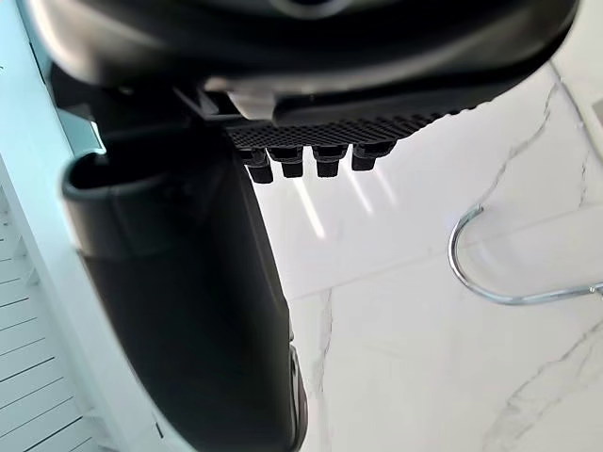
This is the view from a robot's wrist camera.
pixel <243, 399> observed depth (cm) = 6.5
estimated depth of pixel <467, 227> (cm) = 68.2
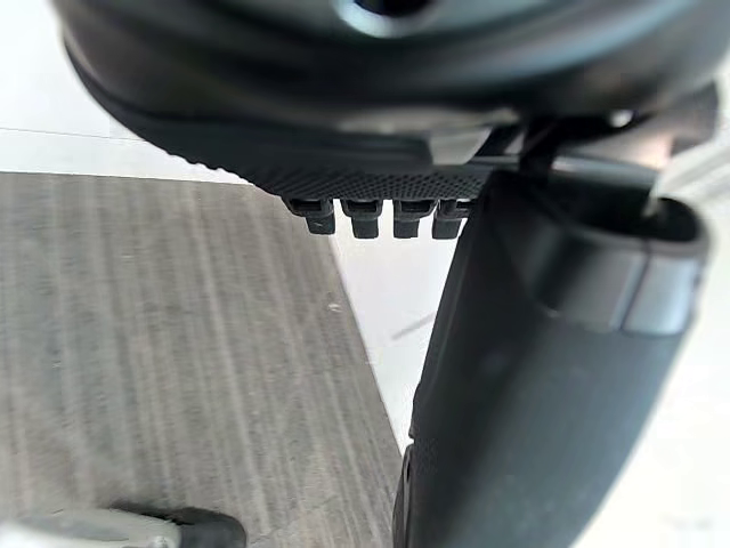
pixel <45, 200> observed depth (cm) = 53.8
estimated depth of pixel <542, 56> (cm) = 3.9
